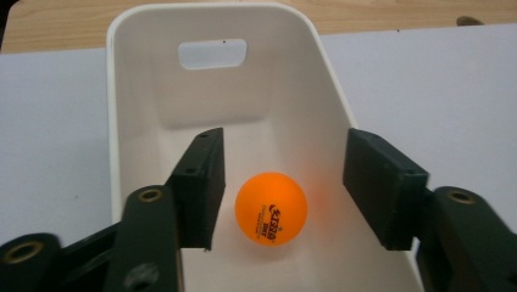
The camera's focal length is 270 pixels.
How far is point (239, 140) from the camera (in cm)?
21.3
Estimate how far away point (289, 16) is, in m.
0.14
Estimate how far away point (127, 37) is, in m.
0.13
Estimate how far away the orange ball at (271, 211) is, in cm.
14.6
